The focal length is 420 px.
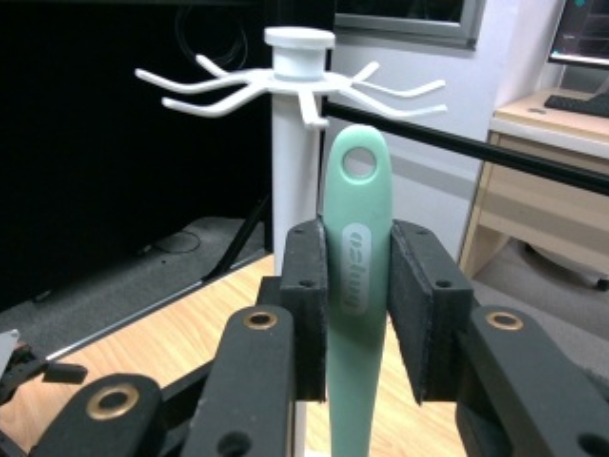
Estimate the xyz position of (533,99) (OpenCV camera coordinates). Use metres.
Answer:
(0.813, -0.455, 1.424)

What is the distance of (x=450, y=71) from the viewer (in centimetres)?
134.3

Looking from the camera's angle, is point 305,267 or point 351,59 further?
point 351,59

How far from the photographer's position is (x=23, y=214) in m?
1.345

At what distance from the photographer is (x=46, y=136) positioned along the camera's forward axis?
1.302m

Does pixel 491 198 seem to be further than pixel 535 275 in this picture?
No

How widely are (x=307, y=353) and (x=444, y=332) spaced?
0.084 ft

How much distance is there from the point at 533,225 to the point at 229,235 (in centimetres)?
133.0

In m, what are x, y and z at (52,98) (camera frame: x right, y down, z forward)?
(-0.758, -0.393, 1.268)

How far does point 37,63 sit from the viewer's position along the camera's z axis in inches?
47.29

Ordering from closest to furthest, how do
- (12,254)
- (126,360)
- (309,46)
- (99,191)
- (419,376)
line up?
(419,376)
(309,46)
(126,360)
(12,254)
(99,191)

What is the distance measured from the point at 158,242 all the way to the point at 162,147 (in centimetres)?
51.8

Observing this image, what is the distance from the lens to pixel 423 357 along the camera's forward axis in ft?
0.250

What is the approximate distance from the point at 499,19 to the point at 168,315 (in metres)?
1.203

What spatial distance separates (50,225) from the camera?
142.5 centimetres

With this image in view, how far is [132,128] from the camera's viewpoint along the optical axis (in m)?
1.514

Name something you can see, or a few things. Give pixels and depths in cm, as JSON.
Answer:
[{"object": "spatula", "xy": [360, 277], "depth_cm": 10.1}]

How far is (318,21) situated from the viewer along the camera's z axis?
1.407 metres
